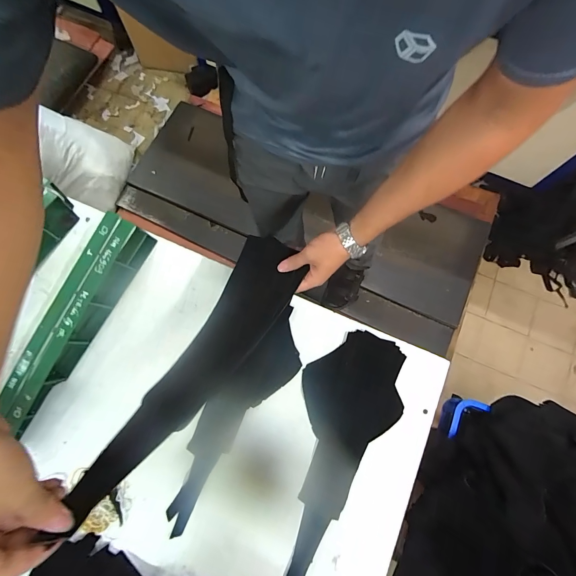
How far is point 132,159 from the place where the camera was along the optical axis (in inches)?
59.12

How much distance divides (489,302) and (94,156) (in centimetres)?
186.9

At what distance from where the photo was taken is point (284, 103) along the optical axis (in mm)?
411

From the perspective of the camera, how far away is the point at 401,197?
0.408 m

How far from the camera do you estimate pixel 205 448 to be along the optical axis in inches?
24.00

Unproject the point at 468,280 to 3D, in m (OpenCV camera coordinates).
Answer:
(0.769, -0.033, 1.323)

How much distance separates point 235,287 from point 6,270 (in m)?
0.298

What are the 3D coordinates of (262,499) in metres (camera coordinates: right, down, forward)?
(-0.049, 0.407, 0.597)

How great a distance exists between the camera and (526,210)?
4.619 feet

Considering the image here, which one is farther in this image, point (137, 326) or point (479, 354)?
point (479, 354)

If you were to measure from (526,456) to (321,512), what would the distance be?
54.2 cm

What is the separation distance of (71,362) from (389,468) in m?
0.690

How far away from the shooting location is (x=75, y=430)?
24.37 inches

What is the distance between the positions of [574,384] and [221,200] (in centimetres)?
175.9

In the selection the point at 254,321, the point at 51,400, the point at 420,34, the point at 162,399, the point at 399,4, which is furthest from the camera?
the point at 51,400

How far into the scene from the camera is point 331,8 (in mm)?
205

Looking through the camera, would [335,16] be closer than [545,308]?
Yes

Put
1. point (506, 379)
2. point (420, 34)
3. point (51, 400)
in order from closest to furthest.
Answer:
point (420, 34)
point (51, 400)
point (506, 379)

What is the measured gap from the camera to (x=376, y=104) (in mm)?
327

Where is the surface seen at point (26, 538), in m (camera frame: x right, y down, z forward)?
(-0.237, 0.227, 0.282)

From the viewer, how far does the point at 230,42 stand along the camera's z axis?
0.274 meters

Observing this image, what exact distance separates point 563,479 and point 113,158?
5.984ft

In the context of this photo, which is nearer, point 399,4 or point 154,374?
point 399,4
